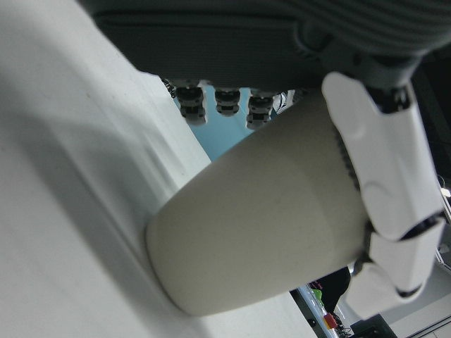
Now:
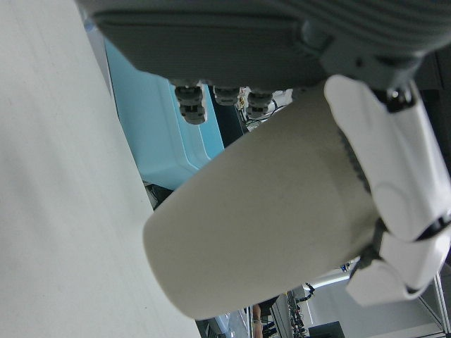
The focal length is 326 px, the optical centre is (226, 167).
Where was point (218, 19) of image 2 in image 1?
on the gripper
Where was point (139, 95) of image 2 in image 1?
hidden
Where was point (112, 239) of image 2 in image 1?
[292, 327]
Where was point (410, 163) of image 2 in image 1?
moved
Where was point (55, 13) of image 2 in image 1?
[171, 111]
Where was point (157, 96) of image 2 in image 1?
hidden
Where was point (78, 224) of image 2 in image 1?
[283, 328]
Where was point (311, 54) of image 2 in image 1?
on the gripper
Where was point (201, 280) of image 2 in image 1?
out of view
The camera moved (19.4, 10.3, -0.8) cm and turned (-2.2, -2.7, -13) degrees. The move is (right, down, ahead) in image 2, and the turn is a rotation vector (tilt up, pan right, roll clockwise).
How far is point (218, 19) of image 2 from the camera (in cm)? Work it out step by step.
Same point in image 1: it moves with the camera, so can't triangulate
Depth ≈ 7.3 cm
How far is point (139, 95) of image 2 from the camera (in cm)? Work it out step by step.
Same point in image 1: hidden, so can't triangulate
Depth ≈ 54.9 cm
